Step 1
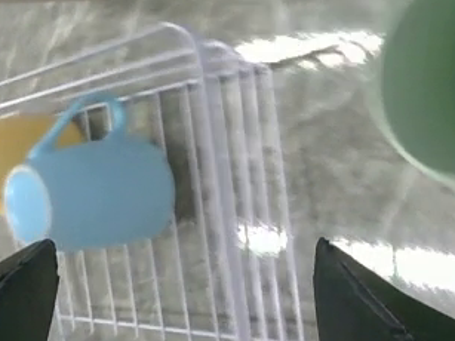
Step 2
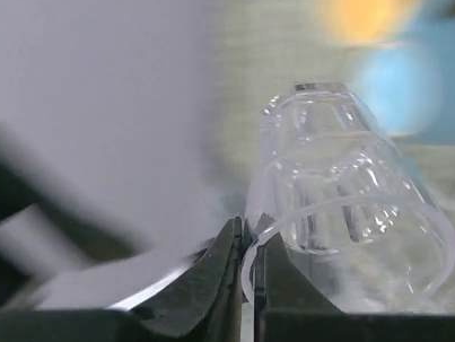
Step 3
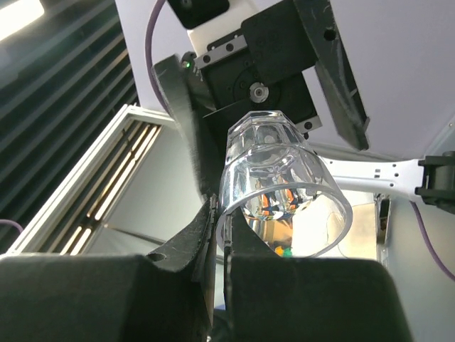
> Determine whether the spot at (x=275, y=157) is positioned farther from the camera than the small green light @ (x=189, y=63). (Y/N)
N
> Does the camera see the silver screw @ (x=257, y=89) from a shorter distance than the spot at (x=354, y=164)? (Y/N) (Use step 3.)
Y
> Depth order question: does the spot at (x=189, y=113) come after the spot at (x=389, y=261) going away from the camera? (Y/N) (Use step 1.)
Y
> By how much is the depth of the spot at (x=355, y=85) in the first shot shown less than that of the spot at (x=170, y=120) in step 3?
21.1 inches
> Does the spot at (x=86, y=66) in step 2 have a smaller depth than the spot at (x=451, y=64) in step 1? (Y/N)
N
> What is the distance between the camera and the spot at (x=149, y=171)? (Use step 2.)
32.5 inches
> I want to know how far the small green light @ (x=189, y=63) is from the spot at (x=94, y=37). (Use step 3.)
118.0 inches
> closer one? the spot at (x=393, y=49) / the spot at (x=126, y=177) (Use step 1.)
the spot at (x=393, y=49)
